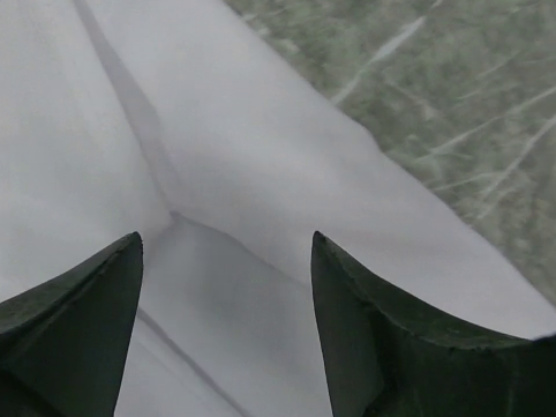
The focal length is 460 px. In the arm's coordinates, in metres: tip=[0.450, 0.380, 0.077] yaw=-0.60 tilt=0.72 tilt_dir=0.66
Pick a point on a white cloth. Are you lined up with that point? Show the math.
White cloth: pixel (66, 97)
Going straight down, the gripper lands at: (197, 206)
Gap right in the image ~ -0.052 m
Gap up in the image ~ 0.048 m
Image right, in the arm's axes = (cos(yaw), sin(yaw)) = (cos(-0.60), sin(-0.60)) = (0.825, -0.565)
Image up, in the arm's axes = (-sin(yaw), cos(yaw)) = (0.565, 0.825)
Move = gap right * image right + gap up * image up = -0.052 * (0.825, -0.565) + 0.048 * (0.565, 0.825) = (-0.016, 0.069) m
Goal = tip + move = (0.450, 0.380) + (-0.016, 0.069) = (0.434, 0.449) m
Distance to move = sqrt((-0.016)**2 + 0.069**2) = 0.071 m
Lined up (within 0.02 m)? 0.071 >= 0.02, so no
